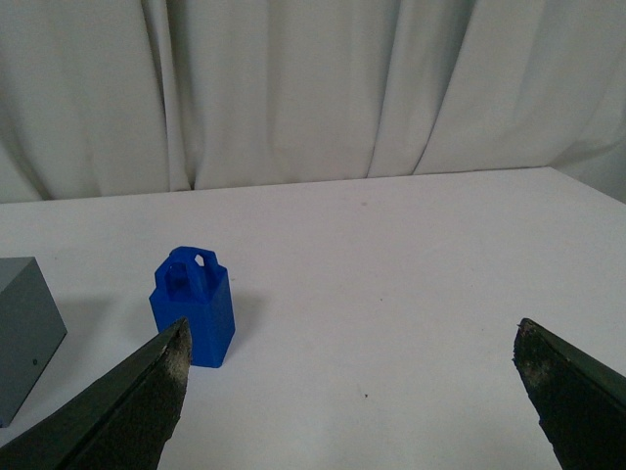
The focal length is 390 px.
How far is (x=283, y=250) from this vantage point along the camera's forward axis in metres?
0.464

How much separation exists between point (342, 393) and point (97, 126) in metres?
0.454

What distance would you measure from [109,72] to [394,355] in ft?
1.485

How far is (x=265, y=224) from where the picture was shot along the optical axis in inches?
20.38

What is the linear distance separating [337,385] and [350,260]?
0.176 m

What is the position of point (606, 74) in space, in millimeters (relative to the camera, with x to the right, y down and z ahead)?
(456, -256, 599)

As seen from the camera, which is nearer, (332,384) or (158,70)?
(332,384)

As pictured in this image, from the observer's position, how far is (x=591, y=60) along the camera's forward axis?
0.588 meters

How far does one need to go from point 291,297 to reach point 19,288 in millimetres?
222

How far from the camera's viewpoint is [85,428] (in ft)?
0.205

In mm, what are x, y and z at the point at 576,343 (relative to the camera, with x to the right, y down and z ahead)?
(230, 91, 338)

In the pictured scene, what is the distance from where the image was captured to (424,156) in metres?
0.641

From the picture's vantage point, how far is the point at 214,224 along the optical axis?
51.5 centimetres

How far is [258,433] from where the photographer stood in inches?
10.32

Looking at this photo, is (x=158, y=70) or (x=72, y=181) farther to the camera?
(x=72, y=181)

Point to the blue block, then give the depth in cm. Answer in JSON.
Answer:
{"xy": [194, 313], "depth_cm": 28.4}

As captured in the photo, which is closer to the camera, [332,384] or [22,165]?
[332,384]

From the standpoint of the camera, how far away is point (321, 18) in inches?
18.80
